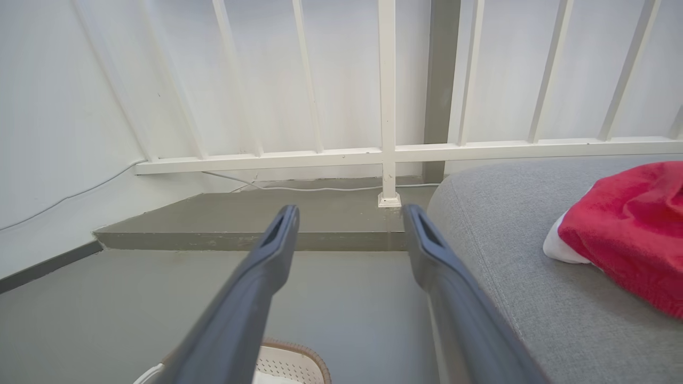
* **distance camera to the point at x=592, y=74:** 0.755 m
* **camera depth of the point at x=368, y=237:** 0.728 m
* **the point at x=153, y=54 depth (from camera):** 0.778 m
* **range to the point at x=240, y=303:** 0.065 m
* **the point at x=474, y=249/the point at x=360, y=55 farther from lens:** The point at x=360, y=55
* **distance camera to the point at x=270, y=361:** 0.433 m
